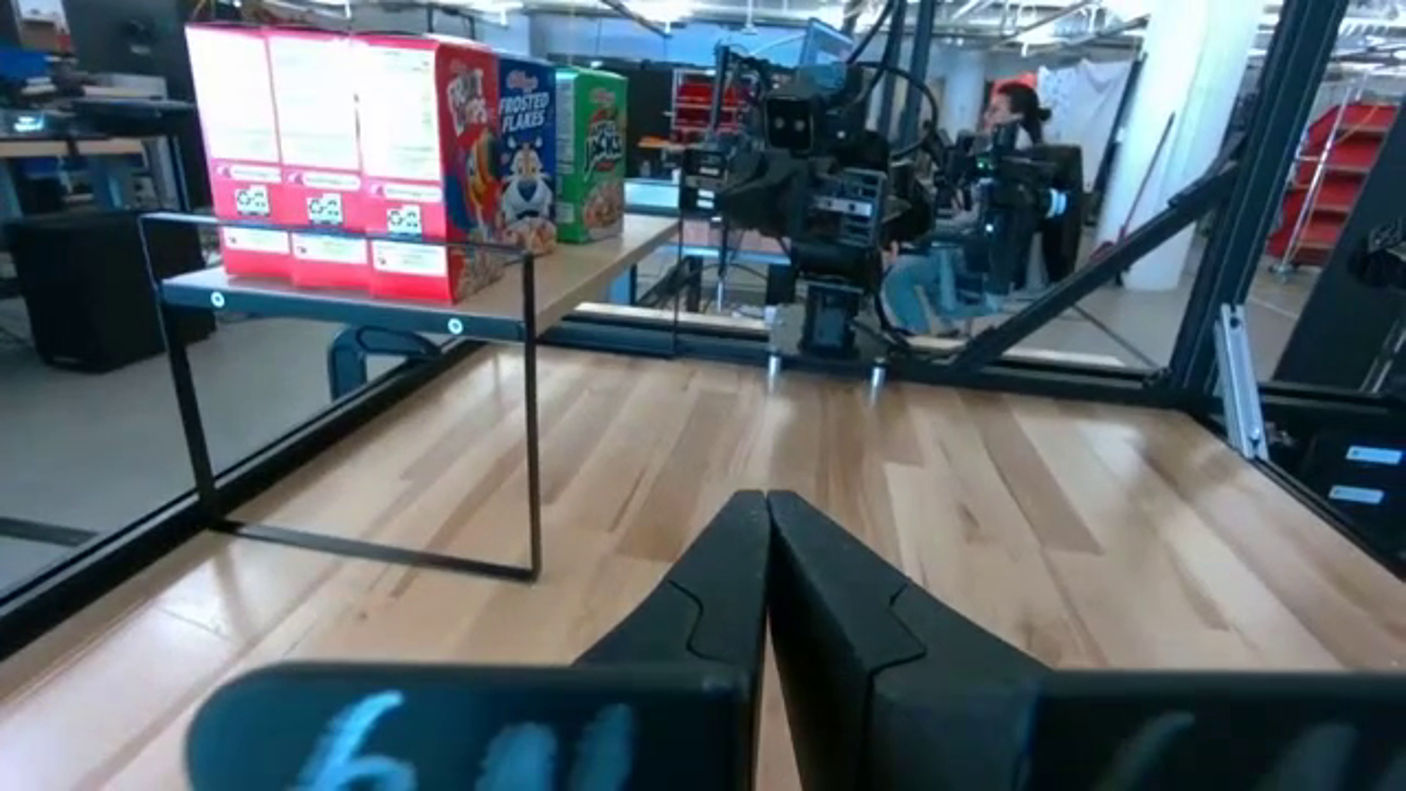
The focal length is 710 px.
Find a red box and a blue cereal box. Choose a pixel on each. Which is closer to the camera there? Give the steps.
Red box: pixel (427, 78), depth ≈ 31.9 cm
Blue cereal box: pixel (523, 75), depth ≈ 43.2 cm
Compare the depths: 31.9 < 43.2
Answer: red box
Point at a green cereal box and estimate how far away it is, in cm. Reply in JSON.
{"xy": [587, 88], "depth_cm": 50.8}
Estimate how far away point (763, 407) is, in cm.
65.6
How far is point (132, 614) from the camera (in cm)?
34.6
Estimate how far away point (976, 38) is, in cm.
412.1
